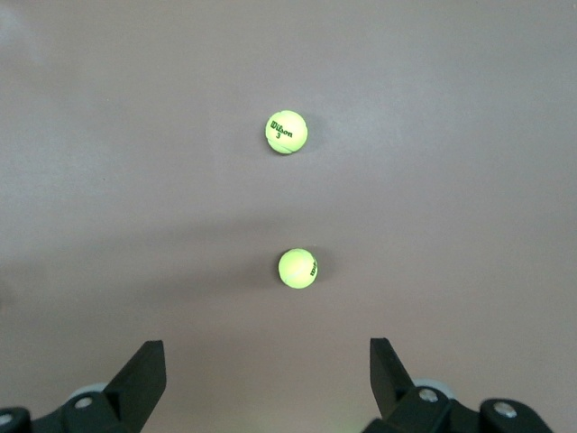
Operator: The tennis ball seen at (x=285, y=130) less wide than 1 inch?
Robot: Nope.
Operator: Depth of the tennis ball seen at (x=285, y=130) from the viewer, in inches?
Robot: 21.5 inches.
